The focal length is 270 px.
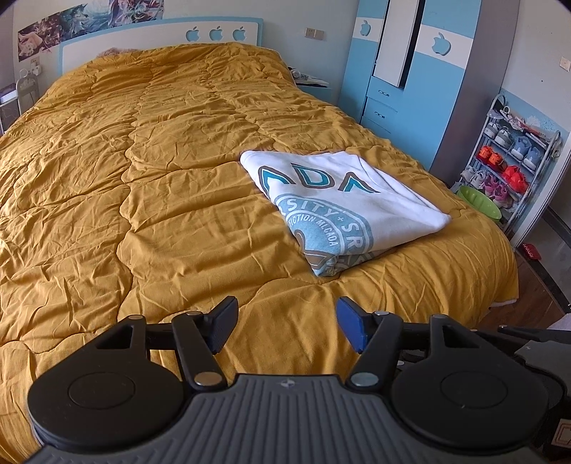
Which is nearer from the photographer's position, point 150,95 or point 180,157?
point 180,157

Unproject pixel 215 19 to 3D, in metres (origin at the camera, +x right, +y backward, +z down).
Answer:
(-0.513, -1.355, -1.551)

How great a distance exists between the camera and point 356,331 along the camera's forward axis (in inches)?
4.39

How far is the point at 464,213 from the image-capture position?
461mm

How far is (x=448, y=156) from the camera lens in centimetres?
144.8

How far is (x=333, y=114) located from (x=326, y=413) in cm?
94.5

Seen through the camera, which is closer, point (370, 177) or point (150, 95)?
point (370, 177)

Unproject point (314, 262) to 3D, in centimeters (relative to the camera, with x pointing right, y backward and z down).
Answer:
(3.1, -30.5, 2.7)

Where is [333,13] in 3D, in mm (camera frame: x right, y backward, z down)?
(379, -1599, -1867)

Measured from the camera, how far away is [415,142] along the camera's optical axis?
1.536 m

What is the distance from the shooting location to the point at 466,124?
50.82 inches

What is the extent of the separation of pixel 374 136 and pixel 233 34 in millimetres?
1490

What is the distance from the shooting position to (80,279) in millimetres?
255

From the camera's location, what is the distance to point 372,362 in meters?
0.067

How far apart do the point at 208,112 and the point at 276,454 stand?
855 millimetres

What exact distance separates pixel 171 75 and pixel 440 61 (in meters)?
1.581

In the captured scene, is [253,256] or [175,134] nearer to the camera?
[253,256]

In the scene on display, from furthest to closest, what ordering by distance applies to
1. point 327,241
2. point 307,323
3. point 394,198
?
point 394,198
point 327,241
point 307,323

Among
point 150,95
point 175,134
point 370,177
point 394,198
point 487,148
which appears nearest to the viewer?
point 394,198

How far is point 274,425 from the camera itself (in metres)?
0.045

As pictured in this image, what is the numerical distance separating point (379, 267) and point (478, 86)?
1.637 meters

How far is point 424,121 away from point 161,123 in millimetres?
1503

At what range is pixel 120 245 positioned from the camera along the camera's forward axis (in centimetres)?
31.6
